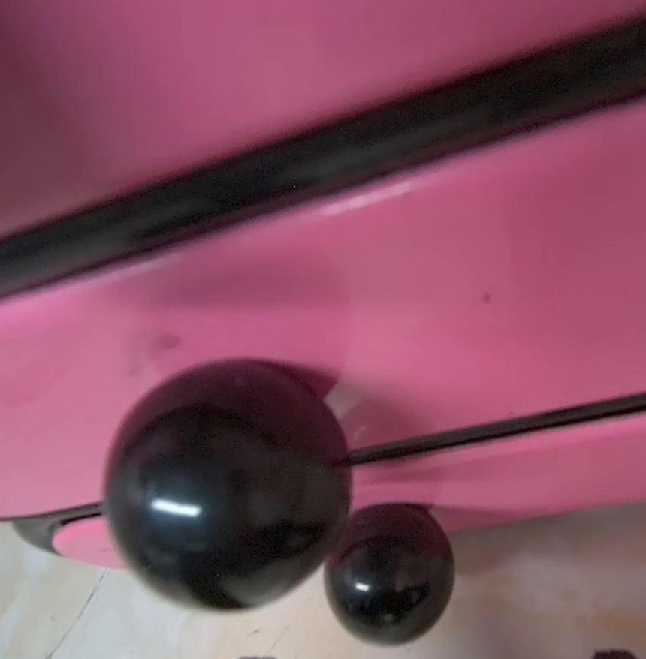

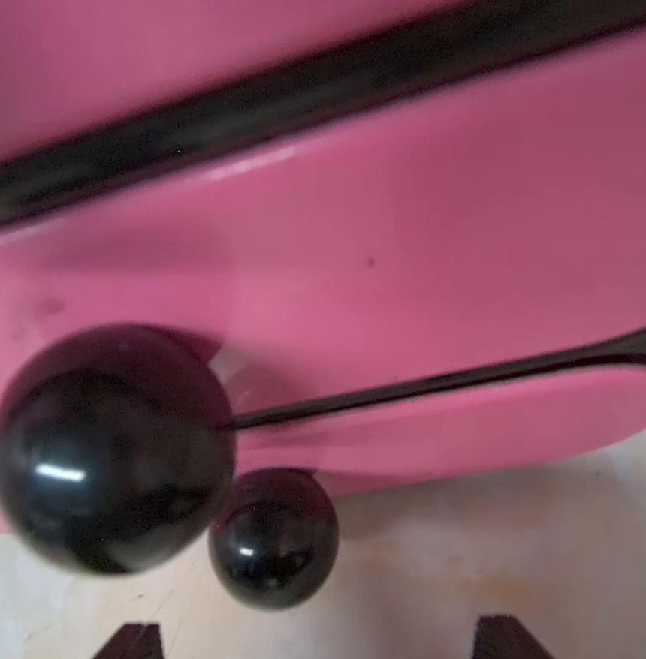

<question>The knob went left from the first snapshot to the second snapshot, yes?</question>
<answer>yes</answer>
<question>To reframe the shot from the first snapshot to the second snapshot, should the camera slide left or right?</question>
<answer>right</answer>
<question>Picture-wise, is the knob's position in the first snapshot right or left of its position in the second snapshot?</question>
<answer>right</answer>
